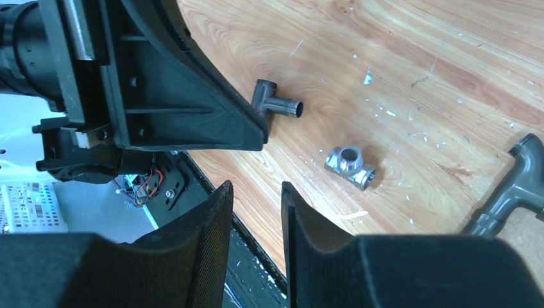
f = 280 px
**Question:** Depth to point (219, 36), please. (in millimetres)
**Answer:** 388 mm.

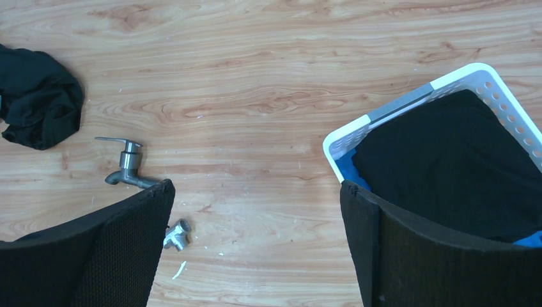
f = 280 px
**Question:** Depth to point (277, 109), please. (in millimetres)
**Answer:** 429 mm.

